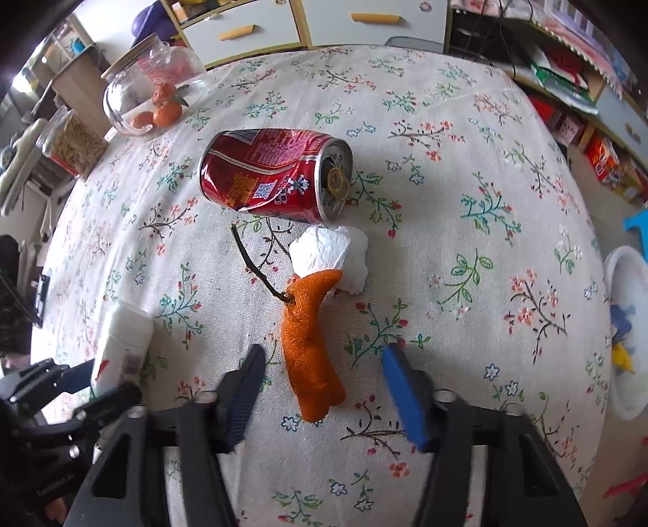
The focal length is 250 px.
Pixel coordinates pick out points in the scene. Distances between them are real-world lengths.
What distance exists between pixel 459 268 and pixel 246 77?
0.316 m

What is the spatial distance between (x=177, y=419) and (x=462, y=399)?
0.095m

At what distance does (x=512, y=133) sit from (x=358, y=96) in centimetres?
14.7

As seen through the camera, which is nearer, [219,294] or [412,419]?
[412,419]

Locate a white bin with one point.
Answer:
[628, 333]

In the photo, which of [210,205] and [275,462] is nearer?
[275,462]

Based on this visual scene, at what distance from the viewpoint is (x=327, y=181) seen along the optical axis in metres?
0.120

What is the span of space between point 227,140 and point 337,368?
0.145m

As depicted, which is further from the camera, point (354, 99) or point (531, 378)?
point (354, 99)

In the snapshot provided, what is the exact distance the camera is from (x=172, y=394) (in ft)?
0.426

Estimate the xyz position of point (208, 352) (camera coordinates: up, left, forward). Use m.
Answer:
(-0.041, 0.070, 0.134)

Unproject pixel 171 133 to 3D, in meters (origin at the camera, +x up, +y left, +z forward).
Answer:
(0.172, 0.174, 0.204)

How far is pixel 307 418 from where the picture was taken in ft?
0.350

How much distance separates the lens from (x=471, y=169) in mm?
142

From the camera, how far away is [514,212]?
0.129 m

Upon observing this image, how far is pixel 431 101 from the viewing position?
0.167 meters

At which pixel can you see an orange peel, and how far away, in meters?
(312,345), 0.109 meters

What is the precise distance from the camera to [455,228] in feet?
0.436

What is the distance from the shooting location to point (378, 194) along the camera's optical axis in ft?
0.480

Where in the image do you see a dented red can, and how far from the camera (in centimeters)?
(271, 174), 12.7 centimeters

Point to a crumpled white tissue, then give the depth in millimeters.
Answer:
(336, 251), 118 millimeters

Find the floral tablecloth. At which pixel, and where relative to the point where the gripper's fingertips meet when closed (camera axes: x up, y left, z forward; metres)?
(466, 203), offset (0.089, -0.089, 0.007)
